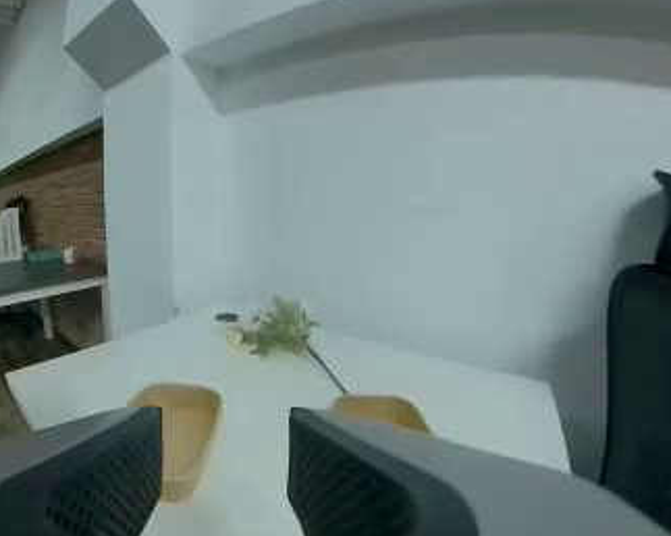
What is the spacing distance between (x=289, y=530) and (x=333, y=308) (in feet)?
1.91

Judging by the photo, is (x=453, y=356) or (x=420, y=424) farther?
(x=453, y=356)

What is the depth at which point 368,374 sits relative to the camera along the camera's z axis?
1.920 feet

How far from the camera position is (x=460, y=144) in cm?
65.4

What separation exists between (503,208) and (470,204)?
0.07 metres

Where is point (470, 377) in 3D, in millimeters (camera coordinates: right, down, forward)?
(266, 204, 616)

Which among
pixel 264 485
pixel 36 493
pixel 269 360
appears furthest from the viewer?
pixel 269 360

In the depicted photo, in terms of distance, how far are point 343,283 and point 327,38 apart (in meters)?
0.61

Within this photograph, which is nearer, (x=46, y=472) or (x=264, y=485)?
(x=46, y=472)

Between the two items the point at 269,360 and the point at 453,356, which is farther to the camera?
the point at 453,356

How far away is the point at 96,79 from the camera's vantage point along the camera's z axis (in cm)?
76.0

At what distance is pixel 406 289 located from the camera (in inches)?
29.43

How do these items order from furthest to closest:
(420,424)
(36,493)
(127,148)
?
(127,148), (420,424), (36,493)

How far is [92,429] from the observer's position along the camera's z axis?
69mm

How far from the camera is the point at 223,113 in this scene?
2.773 feet

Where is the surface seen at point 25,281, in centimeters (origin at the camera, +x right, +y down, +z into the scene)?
(-124.1, 7.2, 87.5)

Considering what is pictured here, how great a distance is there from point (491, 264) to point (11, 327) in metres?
3.18

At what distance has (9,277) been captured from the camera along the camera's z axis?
2.873 ft

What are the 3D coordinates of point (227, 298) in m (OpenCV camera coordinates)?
(-0.335, 0.099, 0.955)

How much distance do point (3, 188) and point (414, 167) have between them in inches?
150.47

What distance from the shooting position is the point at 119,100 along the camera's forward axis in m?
0.78

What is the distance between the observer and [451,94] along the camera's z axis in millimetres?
638

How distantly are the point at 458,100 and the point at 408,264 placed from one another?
36.2 centimetres
